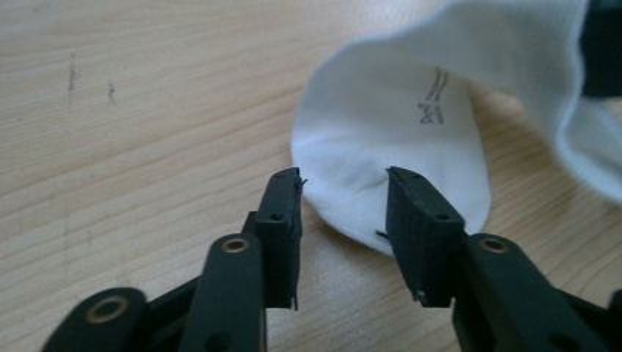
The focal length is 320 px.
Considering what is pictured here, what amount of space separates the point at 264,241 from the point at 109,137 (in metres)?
0.120

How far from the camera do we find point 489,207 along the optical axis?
0.119 meters

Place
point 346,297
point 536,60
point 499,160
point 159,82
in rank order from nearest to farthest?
point 536,60, point 346,297, point 499,160, point 159,82

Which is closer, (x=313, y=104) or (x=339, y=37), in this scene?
(x=313, y=104)

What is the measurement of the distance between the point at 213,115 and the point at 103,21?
110 mm

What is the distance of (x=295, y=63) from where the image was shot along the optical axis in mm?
166

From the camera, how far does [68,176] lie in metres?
0.142

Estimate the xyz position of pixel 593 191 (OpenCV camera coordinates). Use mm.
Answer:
(112, 6, 125)

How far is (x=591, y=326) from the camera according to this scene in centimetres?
5.9

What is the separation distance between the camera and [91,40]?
0.185 metres

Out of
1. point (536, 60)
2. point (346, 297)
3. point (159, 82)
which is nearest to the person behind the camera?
point (536, 60)

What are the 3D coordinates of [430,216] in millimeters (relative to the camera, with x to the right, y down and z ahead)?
(27, 9, 72)

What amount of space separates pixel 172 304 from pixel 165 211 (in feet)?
0.247

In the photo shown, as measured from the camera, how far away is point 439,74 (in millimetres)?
114

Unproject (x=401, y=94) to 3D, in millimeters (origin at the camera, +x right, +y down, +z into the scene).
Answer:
(33, -30, 117)

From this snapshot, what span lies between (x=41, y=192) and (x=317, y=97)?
0.419 ft

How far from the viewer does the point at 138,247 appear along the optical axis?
125 millimetres

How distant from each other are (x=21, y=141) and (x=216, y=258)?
153 millimetres

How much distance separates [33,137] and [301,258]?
5.69 inches

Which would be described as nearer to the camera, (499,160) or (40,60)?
(499,160)

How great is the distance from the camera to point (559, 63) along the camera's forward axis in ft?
0.277

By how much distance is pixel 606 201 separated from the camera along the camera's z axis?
12.3cm

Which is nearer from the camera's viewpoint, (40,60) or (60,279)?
(60,279)
